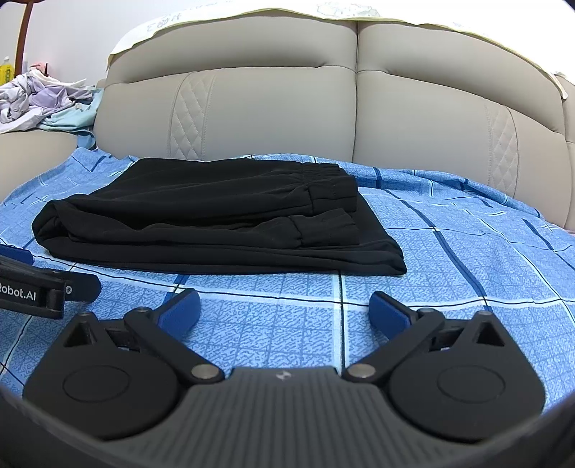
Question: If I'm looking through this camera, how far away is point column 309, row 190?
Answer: 21.9 cm.

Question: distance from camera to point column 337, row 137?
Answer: 46.9 cm.

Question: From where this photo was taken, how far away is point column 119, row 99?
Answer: 53.3 cm.

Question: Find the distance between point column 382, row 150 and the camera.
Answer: 45.7 cm.

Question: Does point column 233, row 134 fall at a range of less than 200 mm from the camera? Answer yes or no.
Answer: No.

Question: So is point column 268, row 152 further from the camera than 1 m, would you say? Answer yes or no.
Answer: No.

